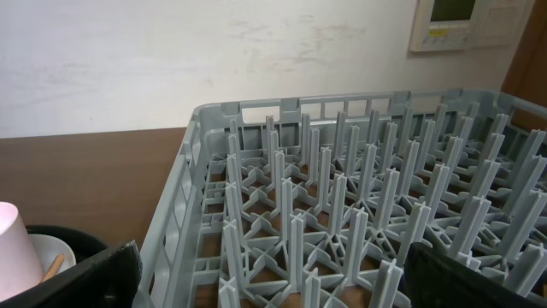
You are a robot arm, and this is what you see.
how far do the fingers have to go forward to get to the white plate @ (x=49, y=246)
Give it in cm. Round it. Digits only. 16
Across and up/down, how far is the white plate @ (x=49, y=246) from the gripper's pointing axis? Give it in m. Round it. left: 0.24, down: 0.15
